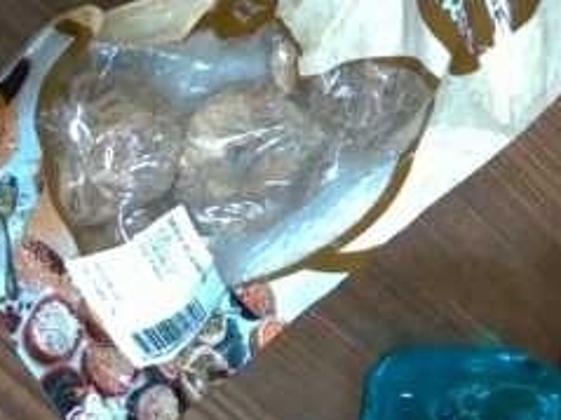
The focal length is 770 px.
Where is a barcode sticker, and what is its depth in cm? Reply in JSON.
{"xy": [160, 294], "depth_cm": 22.6}
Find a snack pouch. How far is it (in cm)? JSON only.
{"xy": [245, 146], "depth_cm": 22.0}
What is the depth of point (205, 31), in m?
0.233
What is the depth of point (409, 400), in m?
0.256
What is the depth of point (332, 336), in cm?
27.3
